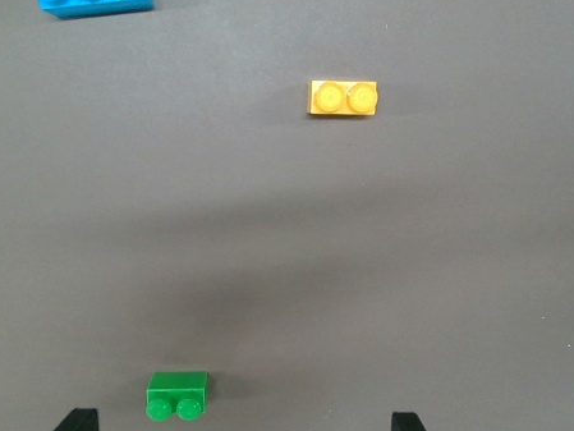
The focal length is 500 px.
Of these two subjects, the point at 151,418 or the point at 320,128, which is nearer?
the point at 320,128

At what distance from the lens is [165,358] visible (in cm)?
55.5

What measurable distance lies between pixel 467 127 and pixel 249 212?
24.7 cm

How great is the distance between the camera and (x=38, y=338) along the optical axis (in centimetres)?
53.8

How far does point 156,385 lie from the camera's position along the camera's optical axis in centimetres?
53.9

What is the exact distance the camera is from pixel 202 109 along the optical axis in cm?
50.2

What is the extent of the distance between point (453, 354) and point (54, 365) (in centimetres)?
46.2

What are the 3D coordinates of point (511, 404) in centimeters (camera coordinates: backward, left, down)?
(-60.8, -28.0, 23.5)

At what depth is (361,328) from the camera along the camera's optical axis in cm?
56.7

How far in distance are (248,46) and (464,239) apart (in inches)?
12.28

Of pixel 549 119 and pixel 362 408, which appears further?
pixel 362 408

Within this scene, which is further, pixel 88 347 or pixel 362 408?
pixel 362 408

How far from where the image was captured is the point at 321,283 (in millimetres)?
552

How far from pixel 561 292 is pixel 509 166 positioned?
168 millimetres

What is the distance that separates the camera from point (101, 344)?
545 millimetres

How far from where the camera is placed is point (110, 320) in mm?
540

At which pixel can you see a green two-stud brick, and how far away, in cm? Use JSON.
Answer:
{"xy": [179, 394], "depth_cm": 53.5}

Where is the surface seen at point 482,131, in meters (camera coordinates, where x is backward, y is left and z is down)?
(-0.532, -0.208, -0.089)
